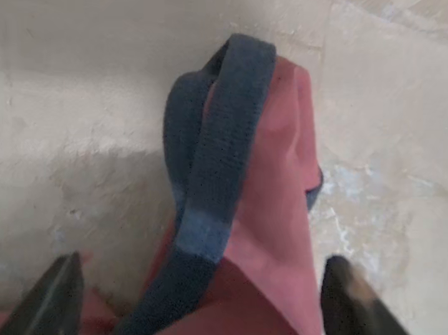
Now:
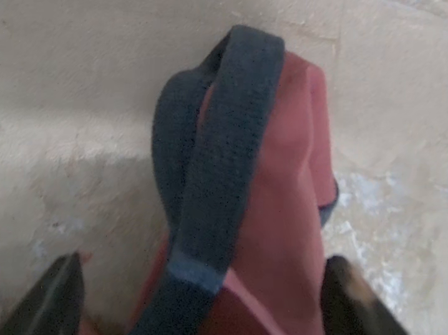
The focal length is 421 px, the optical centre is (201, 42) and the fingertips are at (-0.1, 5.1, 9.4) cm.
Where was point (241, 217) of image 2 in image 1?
[239, 191]
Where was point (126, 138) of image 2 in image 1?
[136, 134]
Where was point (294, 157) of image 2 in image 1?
[283, 141]
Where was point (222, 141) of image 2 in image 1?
[223, 127]
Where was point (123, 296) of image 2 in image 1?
[132, 275]
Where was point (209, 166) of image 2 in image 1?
[213, 148]
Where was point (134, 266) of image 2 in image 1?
[142, 248]
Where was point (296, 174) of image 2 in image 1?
[285, 155]
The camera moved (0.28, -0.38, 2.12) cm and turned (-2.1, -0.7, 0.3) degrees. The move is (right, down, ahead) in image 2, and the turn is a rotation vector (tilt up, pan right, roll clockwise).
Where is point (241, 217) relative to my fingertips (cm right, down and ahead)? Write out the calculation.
Match in image 1: (239, 191)
Lens distortion: small
With the camera's turn undone = (239, 191) rotated by (2.1, 0.7, -0.3) degrees = (244, 174)
Shift in y = 174 − 217 = -43 px
Pixels from centre = 174 − 42 = 132 px
Depth = (focal length × move down − pixels from centre × move ahead) ÷ shift = (421 × (-0.38) − 132 × 2.12) ÷ (-43) = (-159.98 − 279.84) ÷ (-43) = -439.82 ÷ (-43) = 10.2 cm
Right of the camera ≈ 1.0 cm
Down from the camera ≈ 4.0 cm
Offset = (right, down, depth) − fingertips = (1.0, 4.0, 10.2) − (-0.1, 5.1, 9.4) = (1.1, -1.1, 0.8) cm
Is that point where the fingertips would close? maybe
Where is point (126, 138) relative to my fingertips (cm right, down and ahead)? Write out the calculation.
Match in image 1: (136, 134)
Lens distortion: small
With the camera's turn undone = (136, 134) rotated by (2.1, 0.7, -0.3) degrees = (142, 118)
Shift in y = 118 − 138 = -20 px
Pixels from centre = 118 − 42 = 76 px
Depth = (focal length × move down − pixels from centre × move ahead) ÷ shift = (421 × (-0.38) − 76 × 2.12) ÷ (-20) = (-159.98 − 161.12) ÷ (-20) = -321.1 ÷ (-20) = 16.1 cm
Right of the camera ≈ -2.9 cm
Down from the camera ≈ 3.5 cm
Offset = (right, down, depth) − fingertips = (-2.9, 3.5, 16.1) − (-0.1, 5.1, 9.4) = (-2.8, -1.6, 6.7) cm
Is that point where the fingertips would close? no
